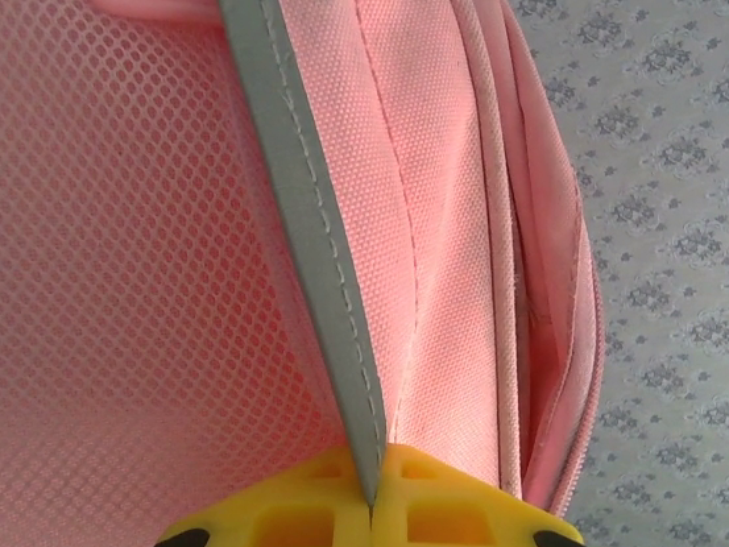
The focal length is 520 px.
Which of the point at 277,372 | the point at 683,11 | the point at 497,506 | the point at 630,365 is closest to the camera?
the point at 497,506

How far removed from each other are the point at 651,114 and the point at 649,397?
14.86 inches

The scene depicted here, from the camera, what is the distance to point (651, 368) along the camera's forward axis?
2.299 ft

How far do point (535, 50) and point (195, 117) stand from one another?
27.82 inches

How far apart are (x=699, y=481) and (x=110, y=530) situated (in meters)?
0.834

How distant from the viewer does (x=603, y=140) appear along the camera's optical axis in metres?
0.673

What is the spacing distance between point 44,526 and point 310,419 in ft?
0.159

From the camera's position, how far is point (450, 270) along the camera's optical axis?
0.416 ft

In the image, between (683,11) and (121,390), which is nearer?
(121,390)

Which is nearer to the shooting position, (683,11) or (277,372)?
(277,372)

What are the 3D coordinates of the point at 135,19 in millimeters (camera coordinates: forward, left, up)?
(79, 35, 39)

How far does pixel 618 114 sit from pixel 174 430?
2.327 ft

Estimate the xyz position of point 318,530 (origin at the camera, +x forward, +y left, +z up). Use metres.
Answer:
(0.070, 0.006, -0.035)

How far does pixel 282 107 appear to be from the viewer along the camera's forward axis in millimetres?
71

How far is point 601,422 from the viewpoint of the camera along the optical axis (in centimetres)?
74.4

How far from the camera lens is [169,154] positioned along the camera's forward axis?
8.3cm

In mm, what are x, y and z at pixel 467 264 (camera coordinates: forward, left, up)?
(131, -26, 2)

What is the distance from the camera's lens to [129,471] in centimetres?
8.8

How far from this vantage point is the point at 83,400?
85 mm

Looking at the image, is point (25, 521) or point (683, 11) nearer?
point (25, 521)

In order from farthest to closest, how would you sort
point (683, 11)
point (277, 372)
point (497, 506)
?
point (683, 11)
point (277, 372)
point (497, 506)

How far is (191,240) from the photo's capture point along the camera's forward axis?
0.086 metres
